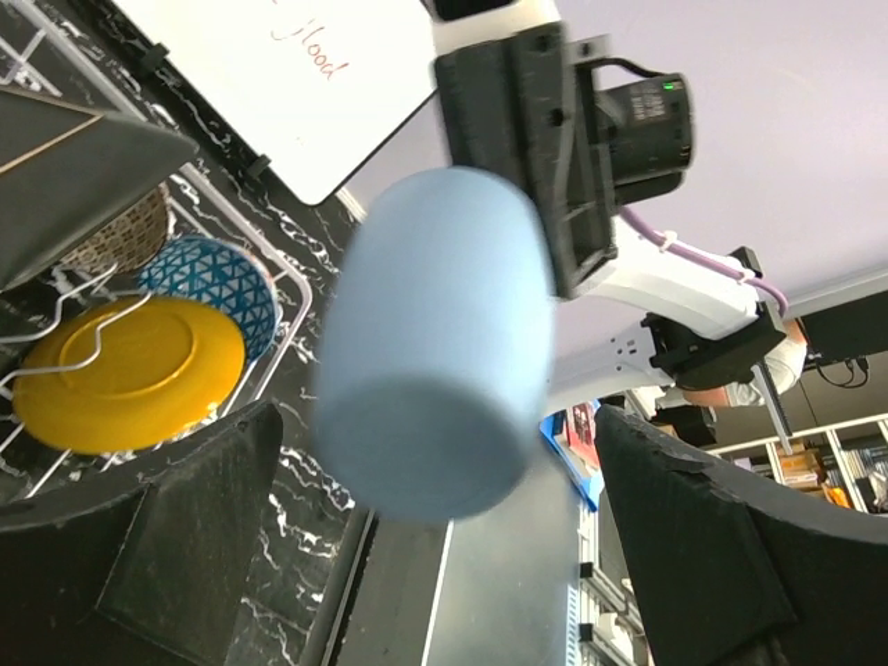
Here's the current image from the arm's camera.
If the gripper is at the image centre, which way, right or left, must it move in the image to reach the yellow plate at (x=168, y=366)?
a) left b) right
a
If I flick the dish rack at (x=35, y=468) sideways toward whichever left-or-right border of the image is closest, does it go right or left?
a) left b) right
a
